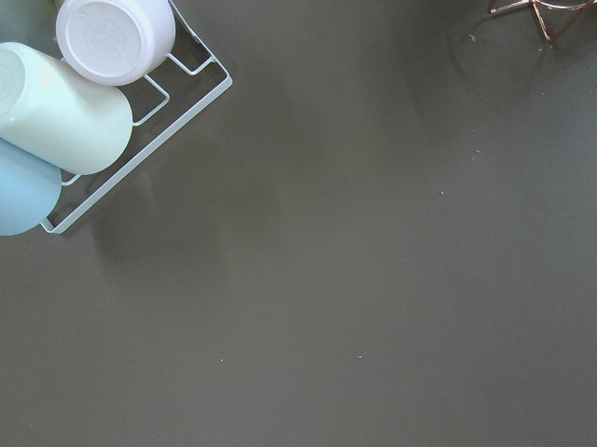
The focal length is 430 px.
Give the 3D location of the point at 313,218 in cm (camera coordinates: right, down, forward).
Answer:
(1.4, -0.7, 39.8)

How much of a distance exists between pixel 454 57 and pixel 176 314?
350mm

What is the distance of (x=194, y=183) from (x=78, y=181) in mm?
116

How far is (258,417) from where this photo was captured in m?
0.39

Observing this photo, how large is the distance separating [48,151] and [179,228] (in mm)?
140

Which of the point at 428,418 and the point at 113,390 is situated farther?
the point at 113,390

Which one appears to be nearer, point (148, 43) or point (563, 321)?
point (148, 43)

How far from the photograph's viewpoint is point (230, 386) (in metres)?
0.39

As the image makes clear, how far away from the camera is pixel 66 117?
0.28 meters

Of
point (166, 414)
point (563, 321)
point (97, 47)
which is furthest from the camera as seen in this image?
point (166, 414)

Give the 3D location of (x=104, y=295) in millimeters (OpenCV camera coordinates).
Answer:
(-186, 66, 414)

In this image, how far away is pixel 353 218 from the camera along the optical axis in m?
0.39

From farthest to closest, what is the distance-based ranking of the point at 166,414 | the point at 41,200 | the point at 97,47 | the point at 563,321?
the point at 166,414, the point at 563,321, the point at 41,200, the point at 97,47

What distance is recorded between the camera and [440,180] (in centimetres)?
38.9

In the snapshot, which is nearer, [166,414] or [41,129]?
[41,129]

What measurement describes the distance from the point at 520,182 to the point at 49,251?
0.44 m

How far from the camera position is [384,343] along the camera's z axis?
1.253ft

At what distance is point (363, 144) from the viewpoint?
1.309 feet

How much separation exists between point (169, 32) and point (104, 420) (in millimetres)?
345

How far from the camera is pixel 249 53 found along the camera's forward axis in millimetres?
419

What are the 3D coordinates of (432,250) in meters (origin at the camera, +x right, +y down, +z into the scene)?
(0.118, 0.021, 0.384)

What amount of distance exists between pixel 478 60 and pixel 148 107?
0.31m

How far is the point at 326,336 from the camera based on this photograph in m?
0.39
